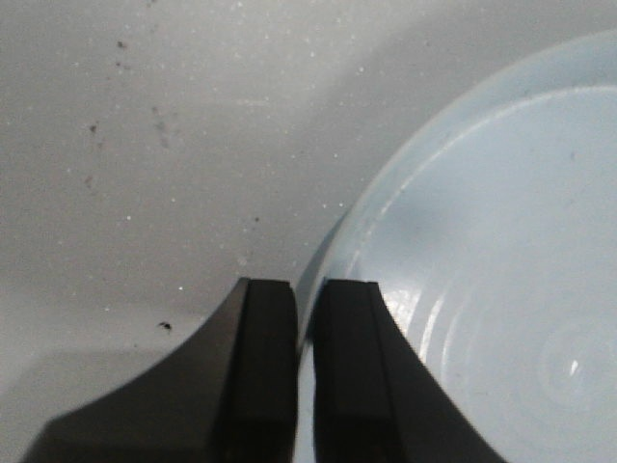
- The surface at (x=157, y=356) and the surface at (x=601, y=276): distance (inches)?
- about 4.9 in
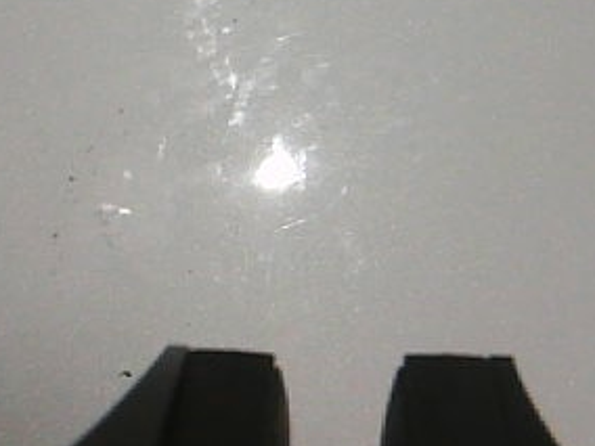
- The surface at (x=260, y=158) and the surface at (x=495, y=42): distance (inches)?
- about 3.7 in
